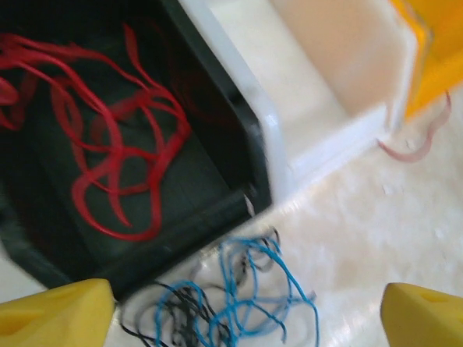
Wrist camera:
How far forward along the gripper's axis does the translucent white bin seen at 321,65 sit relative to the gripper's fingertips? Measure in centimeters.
20.1 cm
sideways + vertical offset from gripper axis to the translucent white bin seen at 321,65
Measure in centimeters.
Right by 6.1 cm, up by 5.0 cm
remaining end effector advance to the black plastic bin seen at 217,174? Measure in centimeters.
13.0 cm
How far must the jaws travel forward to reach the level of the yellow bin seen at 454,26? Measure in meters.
0.232 m
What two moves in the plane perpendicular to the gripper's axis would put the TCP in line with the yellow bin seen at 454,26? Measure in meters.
Right by 0.182 m, up by 0.080 m
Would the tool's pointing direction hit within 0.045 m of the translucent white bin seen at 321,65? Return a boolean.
False
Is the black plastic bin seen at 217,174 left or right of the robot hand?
Left
